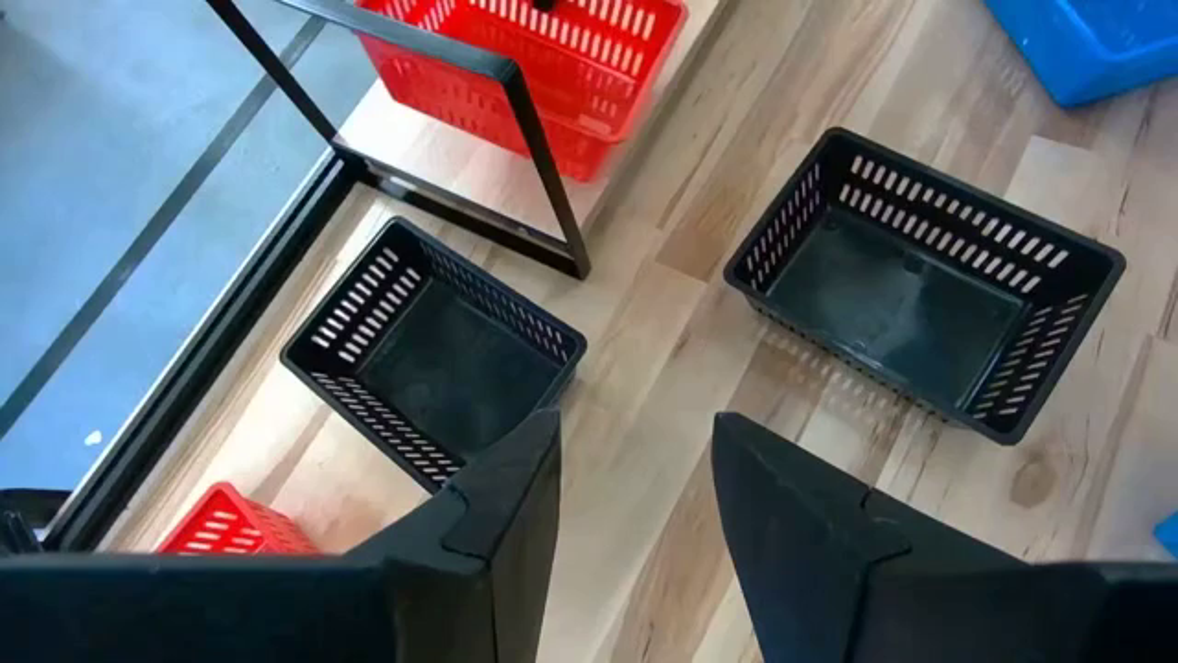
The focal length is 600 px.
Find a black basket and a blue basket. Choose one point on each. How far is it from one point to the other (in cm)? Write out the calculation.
Black basket: pixel (917, 275), depth: about 35.4 cm
Blue basket: pixel (1097, 45), depth: about 32.3 cm
Offset in the image plane: about 14.7 cm
Depth offset = 35.4 - 32.3 = 3.1 cm
Total distance = sqrt(offset in the image plane^2 + depth offset^2) = sqrt(14.7^2 + 3.1^2) = 15.0 cm
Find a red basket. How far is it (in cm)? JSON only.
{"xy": [591, 46], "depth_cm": 37.1}
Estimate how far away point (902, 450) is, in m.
0.326
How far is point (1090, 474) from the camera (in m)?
0.305
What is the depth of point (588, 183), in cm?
37.0
